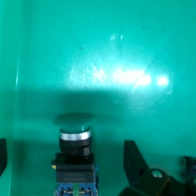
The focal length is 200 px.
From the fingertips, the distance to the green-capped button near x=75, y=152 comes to 11 mm.
